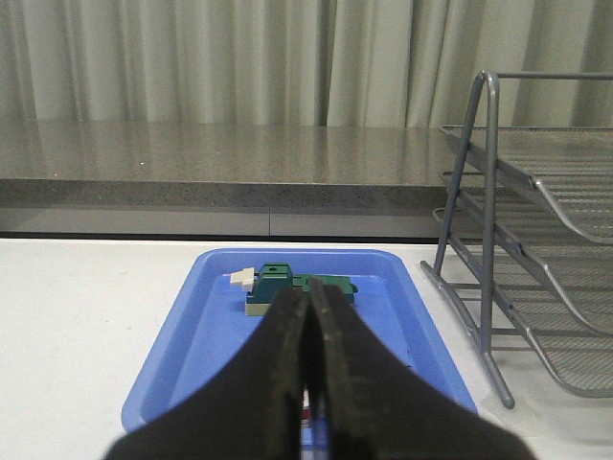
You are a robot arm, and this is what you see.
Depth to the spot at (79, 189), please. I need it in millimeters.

about 710 millimeters

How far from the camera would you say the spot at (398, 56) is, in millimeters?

about 1230 millimeters

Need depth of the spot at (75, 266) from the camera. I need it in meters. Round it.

about 0.64 meters

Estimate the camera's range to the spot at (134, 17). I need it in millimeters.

about 1216 millimeters

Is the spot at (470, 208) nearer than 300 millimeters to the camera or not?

no

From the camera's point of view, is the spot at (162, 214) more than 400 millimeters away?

yes

